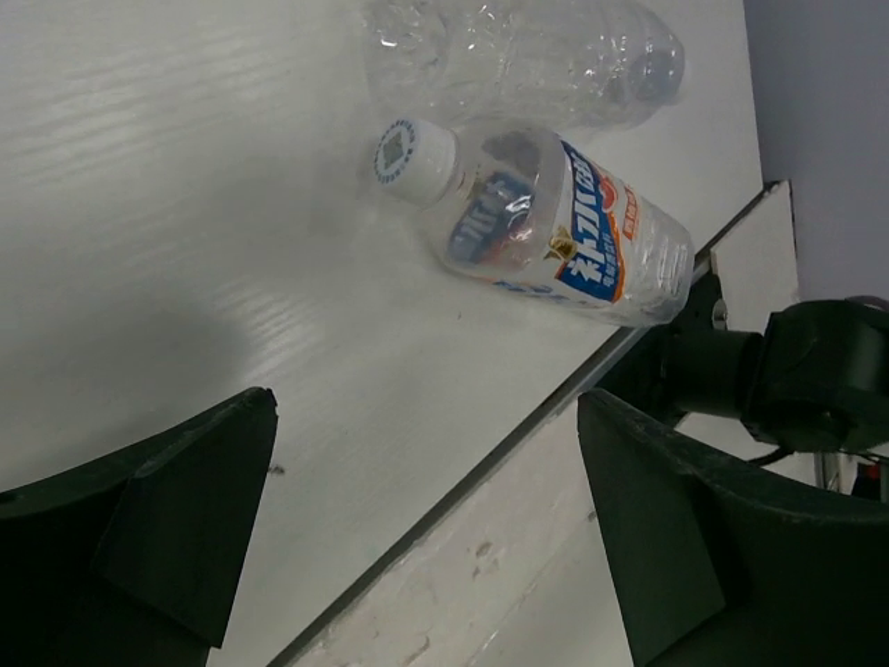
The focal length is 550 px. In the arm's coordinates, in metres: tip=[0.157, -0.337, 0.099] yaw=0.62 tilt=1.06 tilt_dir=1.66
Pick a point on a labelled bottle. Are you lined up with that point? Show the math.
Labelled bottle: at (520, 214)
Spot straight below the gripper: (289, 378)
Gap right in the picture ≈ 0.066 m
Gap up in the picture ≈ 0.063 m
Picture right, in the arm's axes = (cos(yaw), sin(yaw)) = (cos(0.62), sin(0.62)) = (0.814, 0.581)
Picture up, in the arm's axes = (-sin(yaw), cos(yaw)) = (-0.581, 0.814)
Move = gap right × picture right + gap up × picture up = 0.066 × (0.814, 0.581) + 0.063 × (-0.581, 0.814) = (0.017, 0.090) m
New position = tip + move = (0.157, -0.337) + (0.017, 0.090) = (0.174, -0.247) m
Length of the move = √(0.017² + 0.090²) = 0.092 m
Lined up (within 0.02 m)? 0.092 ≥ 0.02, so no
